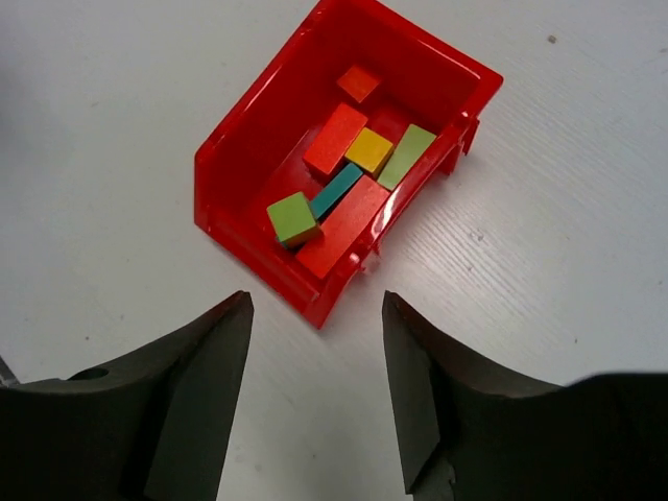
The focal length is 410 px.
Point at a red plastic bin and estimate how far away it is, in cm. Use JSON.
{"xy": [248, 164], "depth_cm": 28.1}
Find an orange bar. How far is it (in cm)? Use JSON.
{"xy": [358, 208], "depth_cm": 27.7}
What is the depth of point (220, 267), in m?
0.316
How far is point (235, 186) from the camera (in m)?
0.284
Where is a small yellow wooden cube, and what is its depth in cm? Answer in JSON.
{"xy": [370, 151], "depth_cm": 28.0}
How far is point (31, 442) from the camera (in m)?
0.047
